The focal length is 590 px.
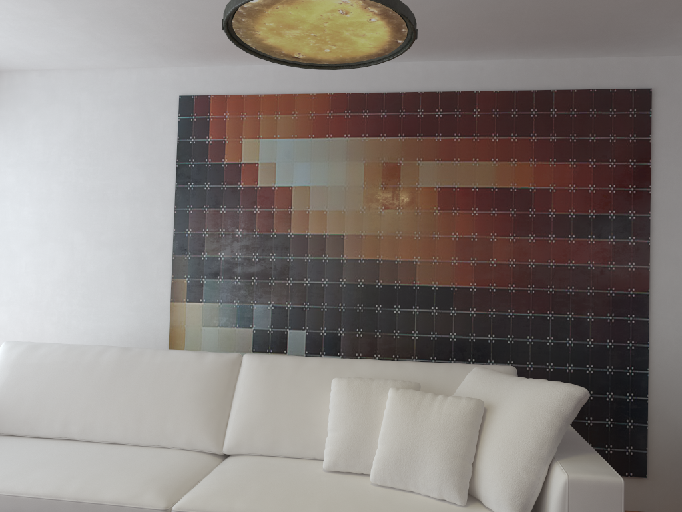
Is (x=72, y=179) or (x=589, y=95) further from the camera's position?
(x=72, y=179)

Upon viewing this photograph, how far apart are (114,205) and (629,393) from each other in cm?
323

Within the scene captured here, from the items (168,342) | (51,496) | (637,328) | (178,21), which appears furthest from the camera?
(168,342)

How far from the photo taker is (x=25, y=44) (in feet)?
11.2

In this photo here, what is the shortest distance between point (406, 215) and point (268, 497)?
1.82 metres

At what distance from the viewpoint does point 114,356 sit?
2.92 meters

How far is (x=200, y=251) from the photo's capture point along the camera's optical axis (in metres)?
3.63

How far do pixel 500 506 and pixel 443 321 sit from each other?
4.79 ft

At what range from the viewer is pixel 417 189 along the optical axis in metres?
3.45

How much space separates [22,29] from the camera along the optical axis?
10.5 ft

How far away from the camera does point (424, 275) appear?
3.42 m

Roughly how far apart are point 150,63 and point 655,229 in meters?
3.12

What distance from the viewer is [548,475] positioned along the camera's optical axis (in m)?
2.08

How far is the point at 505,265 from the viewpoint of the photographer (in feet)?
11.0

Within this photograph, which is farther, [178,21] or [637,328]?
[637,328]

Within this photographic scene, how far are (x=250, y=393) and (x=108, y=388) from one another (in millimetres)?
688

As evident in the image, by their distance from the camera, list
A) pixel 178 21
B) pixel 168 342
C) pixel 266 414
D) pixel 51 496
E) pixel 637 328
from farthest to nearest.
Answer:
pixel 168 342 → pixel 637 328 → pixel 178 21 → pixel 266 414 → pixel 51 496

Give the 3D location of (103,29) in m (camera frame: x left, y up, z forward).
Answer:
(1.27, 1.21, 3.16)

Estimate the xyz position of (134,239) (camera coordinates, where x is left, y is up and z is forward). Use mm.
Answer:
(1295, 107, 3709)

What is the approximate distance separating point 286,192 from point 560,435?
210 centimetres

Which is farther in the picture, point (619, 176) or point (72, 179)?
point (72, 179)

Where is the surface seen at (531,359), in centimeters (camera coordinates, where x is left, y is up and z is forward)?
(-107, -58, 331)

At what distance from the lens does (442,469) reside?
215cm
